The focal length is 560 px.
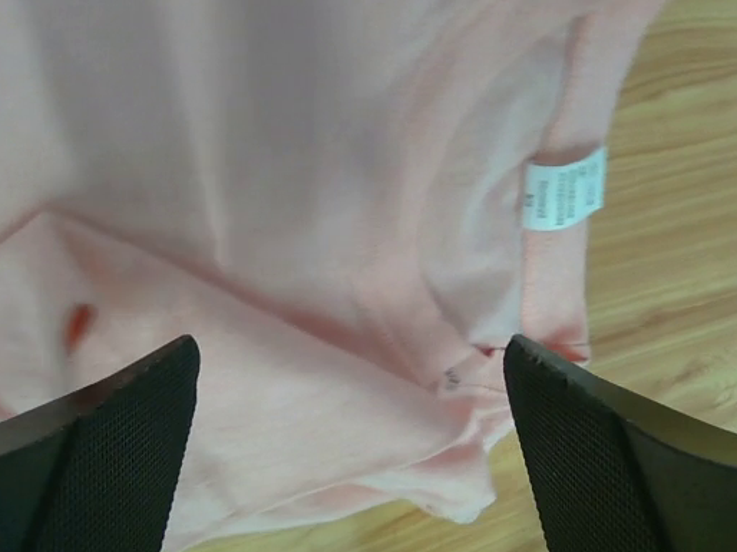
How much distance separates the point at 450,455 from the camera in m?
0.201

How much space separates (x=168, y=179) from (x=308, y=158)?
0.132ft

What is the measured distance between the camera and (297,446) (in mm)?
188

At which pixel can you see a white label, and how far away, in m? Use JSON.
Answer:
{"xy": [564, 189], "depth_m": 0.195}

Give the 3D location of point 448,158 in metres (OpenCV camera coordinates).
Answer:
(0.026, -0.038, 0.183)

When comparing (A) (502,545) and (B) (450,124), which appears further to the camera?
(A) (502,545)

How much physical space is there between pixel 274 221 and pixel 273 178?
14 mm

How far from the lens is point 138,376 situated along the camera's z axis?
10.9 cm

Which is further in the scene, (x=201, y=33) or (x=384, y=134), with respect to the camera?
(x=384, y=134)

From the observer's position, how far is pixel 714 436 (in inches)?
3.25

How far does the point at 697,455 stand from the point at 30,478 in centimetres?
8.8

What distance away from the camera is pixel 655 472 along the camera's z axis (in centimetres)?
7.7

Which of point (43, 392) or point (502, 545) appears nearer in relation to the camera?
point (43, 392)

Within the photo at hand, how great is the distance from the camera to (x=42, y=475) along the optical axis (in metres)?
0.074

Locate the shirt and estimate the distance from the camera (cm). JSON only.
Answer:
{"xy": [263, 124], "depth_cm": 15.3}

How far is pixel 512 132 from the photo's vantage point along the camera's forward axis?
0.187 metres

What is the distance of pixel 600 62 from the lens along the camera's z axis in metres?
0.181

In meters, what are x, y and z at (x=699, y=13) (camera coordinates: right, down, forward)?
(0.114, -0.091, 0.192)

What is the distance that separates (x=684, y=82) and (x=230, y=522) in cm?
23.4
